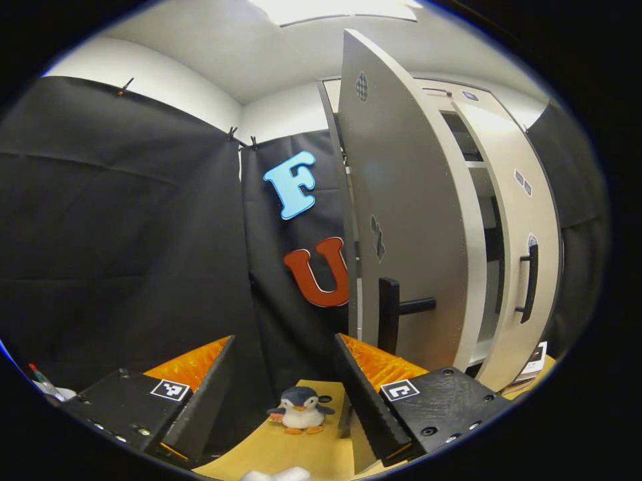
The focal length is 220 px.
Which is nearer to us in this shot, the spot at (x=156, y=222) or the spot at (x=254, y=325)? spot at (x=156, y=222)
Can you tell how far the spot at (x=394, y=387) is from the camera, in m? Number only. 0.067
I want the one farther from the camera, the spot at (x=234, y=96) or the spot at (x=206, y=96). spot at (x=234, y=96)
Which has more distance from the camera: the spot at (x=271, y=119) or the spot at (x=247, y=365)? spot at (x=271, y=119)
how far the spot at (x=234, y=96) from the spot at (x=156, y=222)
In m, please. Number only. 1.874
